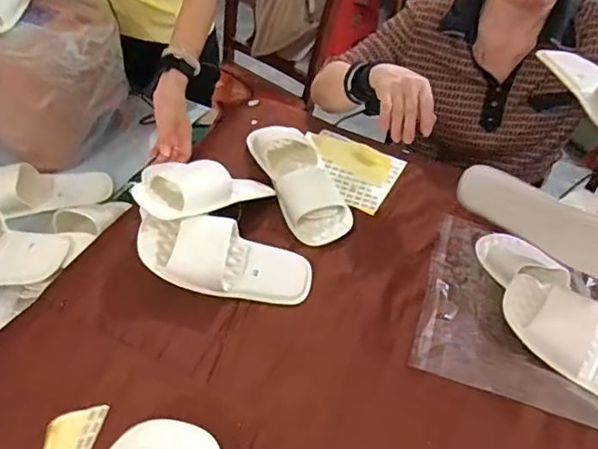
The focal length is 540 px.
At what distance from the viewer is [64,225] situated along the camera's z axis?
845 mm

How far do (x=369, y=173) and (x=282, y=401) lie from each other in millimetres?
443

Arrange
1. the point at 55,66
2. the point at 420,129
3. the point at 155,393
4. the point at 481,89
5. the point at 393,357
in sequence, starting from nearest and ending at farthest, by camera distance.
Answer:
the point at 155,393 < the point at 393,357 < the point at 420,129 < the point at 55,66 < the point at 481,89

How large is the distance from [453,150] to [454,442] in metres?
0.590

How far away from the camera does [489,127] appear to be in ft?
3.286

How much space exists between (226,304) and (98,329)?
16.1 centimetres

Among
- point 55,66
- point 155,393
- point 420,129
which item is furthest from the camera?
point 55,66

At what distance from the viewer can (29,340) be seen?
0.644 m

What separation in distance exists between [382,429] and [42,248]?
0.546 m

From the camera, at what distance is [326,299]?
74.2cm

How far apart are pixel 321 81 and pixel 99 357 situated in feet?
2.071

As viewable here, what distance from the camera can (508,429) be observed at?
0.626 metres

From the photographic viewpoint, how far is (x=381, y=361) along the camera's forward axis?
0.684 meters

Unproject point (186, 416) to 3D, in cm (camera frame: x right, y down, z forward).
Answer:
(-12.6, 21.6, 60.3)

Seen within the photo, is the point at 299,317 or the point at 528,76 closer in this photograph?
the point at 299,317

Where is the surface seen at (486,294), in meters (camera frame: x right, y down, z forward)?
(0.265, 0.098, 0.758)

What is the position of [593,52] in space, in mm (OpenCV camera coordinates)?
(498, -291, 908)

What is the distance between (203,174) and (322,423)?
354 millimetres

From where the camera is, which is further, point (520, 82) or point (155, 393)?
point (520, 82)

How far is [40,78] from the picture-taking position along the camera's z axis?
885mm

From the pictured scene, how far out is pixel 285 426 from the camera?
2.024 ft

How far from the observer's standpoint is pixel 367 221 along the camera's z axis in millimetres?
849

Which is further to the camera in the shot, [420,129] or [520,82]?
[520,82]
